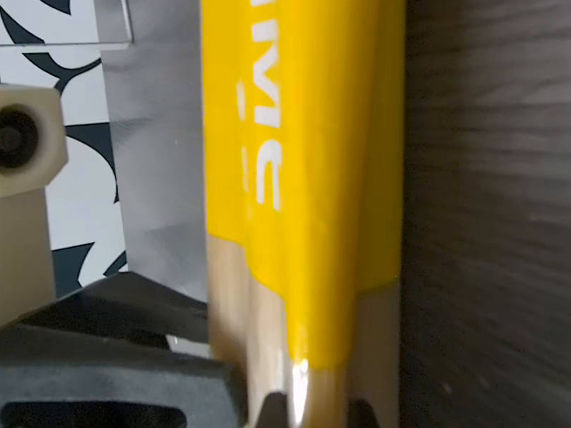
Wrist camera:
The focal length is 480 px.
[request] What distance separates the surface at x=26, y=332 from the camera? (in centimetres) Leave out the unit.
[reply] 15
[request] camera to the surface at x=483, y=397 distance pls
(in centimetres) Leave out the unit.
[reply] 9
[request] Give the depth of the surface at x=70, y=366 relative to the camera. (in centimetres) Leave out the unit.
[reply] 14
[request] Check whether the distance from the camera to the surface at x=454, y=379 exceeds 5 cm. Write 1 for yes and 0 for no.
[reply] 1
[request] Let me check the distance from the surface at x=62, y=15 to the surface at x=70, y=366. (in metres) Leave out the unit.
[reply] 0.68
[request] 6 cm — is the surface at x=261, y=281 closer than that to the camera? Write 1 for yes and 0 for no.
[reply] 0
